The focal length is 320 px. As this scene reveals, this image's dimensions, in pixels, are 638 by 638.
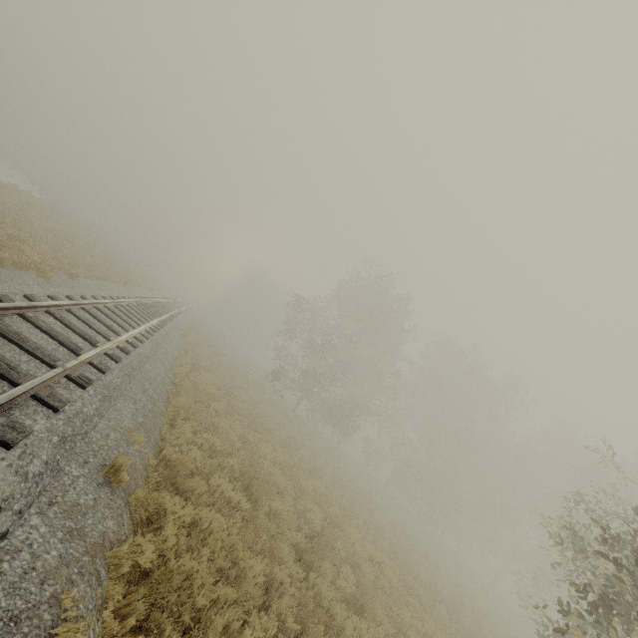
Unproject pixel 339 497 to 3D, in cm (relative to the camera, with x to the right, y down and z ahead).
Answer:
(101, 887, 1581)

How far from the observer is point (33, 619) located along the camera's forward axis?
8.35 feet

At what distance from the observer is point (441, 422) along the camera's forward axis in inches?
1297

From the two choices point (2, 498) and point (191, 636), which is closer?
point (2, 498)

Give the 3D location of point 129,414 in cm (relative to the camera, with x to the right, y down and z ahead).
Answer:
(-396, 199, 666)

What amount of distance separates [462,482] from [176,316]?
31.4m

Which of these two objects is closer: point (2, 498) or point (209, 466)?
point (2, 498)

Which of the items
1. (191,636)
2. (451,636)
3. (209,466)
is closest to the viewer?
(191,636)

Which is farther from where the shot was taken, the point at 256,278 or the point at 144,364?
the point at 256,278

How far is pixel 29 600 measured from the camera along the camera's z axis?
2.63 meters

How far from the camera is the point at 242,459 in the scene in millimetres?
9977

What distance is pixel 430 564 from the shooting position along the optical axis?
55.9 ft

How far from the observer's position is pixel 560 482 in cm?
2964

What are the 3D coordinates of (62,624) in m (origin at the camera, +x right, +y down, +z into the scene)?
(-2.08, 2.47, 2.58)

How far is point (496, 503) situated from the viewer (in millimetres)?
30438

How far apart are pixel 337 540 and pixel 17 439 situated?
965cm

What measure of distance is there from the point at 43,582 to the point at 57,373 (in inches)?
127

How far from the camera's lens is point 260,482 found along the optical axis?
9.06m

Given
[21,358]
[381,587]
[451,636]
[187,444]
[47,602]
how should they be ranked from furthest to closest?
1. [451,636]
2. [381,587]
3. [187,444]
4. [21,358]
5. [47,602]

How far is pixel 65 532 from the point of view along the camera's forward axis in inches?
133
